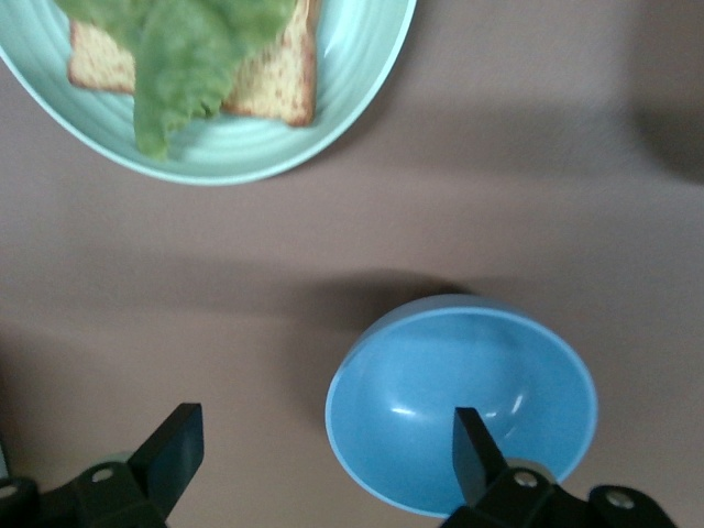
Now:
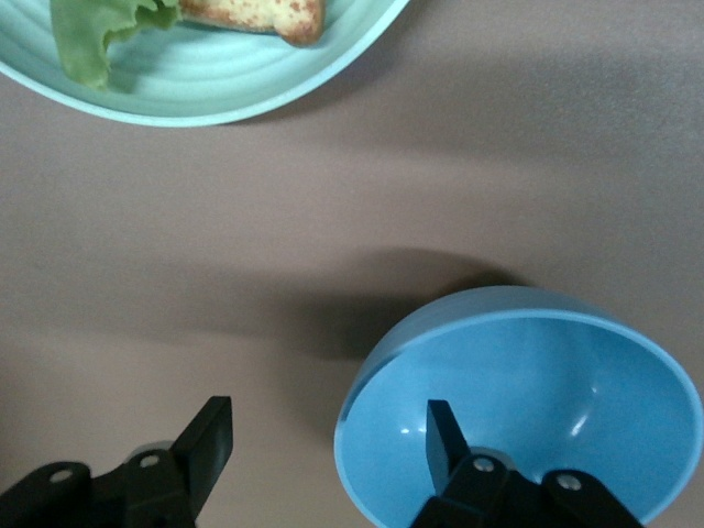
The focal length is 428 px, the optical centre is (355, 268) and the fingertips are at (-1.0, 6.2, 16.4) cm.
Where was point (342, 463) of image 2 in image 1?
[332, 432]
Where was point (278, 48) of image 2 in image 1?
[284, 128]
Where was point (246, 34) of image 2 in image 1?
[262, 119]
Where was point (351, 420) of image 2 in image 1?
[339, 397]
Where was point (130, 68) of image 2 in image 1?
[180, 143]
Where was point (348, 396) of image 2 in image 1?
[337, 373]
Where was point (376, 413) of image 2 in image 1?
[360, 392]
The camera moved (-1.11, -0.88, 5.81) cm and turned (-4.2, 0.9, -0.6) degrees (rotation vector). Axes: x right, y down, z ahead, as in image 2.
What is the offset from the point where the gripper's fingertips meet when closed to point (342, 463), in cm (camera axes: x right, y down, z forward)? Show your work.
Same point in image 1: (332, 432)
Lens distortion: small
Without the rotation = (332, 432) rotated by (4.2, -0.9, 0.6) degrees = (324, 397)
Disparity in y = 397 - 463 = -66 px
Pixels from centre = 397 - 268 = 129 px
Depth = (focal length * move down - pixels from centre * move ahead) / disparity = (428 * (-0.88) - 129 * 5.81) / (-66) = (-376.64 - 749.49) / (-66) = -1126.13 / (-66) = 17.1 cm
Right of the camera = (x - centre x) * depth / focal length = (342 - 355) * 17.1 / 428 = -0.5 cm
Down from the camera = (y - centre y) * depth / focal length = (463 - 268) * 17.1 / 428 = 7.8 cm
Offset = (right, down, depth) - fingertips = (-0.5, 7.8, 17.1) - (-1.0, 6.2, 16.4) = (0.5, 1.6, 0.7) cm
Between the fingers? maybe
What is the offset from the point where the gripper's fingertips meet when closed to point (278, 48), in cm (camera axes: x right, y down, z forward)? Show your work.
Same point in image 1: (284, 128)
Lens distortion: small
Without the rotation = (284, 128) rotated by (4.2, -0.9, 0.6) degrees = (277, 91)
Disparity in y = 91 - 48 = 43 px
Pixels from centre = 91 - 268 = -177 px
Depth = (focal length * move down - pixels from centre * move ahead) / disparity = (428 * (-0.88) - (-177) * 5.81) / 43 = (-376.64 - (-1028.37)) / 43 = 651.73 / 43 = 15.2 cm
Right of the camera = (x - centre x) * depth / focal length = (278 - 355) * 15.2 / 428 = -2.7 cm
Down from the camera = (y - centre y) * depth / focal length = (48 - 268) * 15.2 / 428 = -7.8 cm
Offset = (right, down, depth) - fingertips = (-2.7, -7.8, 15.2) - (-1.0, 6.2, 16.4) = (-1.7, -14.0, -1.2) cm
Between the fingers? no
